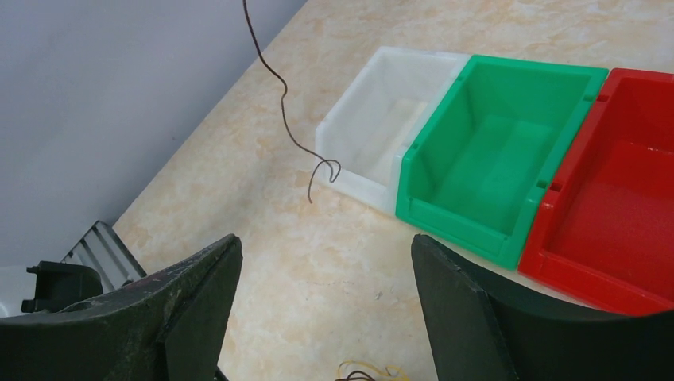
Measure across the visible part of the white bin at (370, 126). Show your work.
Physical span ≈ 18.3 cm
Edges: (345, 193), (413, 50)
Span in pixels = √((413 − 345)² + (193 − 50)²) = 158 px
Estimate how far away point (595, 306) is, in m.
0.246
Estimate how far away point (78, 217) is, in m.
0.627
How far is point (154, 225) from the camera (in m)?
0.569
